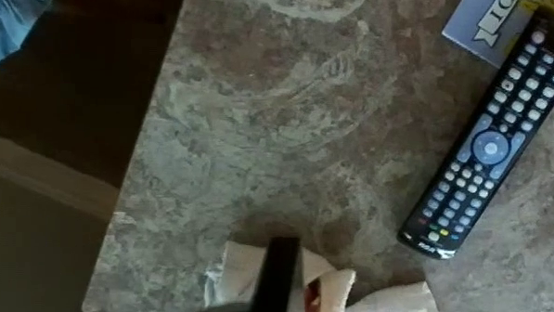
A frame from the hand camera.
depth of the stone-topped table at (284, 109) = 21.1 inches
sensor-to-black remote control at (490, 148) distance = 18.9 inches
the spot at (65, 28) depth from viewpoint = 46.3 inches
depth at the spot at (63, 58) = 47.1 inches
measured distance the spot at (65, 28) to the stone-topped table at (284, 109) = 29.5 inches
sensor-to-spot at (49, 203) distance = 46.1 inches
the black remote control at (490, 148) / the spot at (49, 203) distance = 34.4 inches
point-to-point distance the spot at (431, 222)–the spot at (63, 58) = 33.7 inches
